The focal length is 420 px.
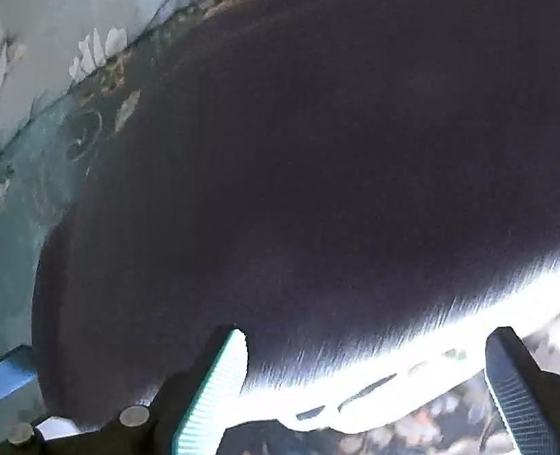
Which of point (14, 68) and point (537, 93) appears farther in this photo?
point (14, 68)

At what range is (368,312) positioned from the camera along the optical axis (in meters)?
0.14

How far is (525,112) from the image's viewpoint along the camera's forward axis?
13.6cm

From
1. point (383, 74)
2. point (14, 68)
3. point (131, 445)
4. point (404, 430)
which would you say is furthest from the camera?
point (14, 68)

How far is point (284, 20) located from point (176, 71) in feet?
0.21

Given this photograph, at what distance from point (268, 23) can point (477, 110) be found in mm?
117

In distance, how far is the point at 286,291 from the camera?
146 millimetres

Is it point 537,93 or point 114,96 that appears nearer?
point 537,93

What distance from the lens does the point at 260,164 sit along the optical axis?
0.17 metres

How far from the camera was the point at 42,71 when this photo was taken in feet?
1.96

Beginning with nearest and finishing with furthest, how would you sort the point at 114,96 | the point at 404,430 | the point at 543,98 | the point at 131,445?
1. the point at 131,445
2. the point at 543,98
3. the point at 404,430
4. the point at 114,96

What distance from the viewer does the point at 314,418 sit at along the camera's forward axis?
0.23m

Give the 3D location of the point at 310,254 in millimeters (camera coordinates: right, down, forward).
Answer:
(11, 9, 147)

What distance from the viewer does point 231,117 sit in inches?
7.16

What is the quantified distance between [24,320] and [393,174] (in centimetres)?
49.6

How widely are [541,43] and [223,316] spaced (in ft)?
0.57

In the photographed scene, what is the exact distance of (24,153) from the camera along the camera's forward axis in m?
0.58

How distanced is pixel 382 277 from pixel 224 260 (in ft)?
0.19

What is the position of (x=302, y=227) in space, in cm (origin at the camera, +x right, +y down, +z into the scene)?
(0.8, 0.0, 15.1)

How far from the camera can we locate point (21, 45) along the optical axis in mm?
688

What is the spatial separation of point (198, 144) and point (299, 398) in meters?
0.11

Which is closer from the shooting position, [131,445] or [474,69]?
[131,445]

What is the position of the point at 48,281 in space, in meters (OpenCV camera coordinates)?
(-0.131, 0.030, 0.209)
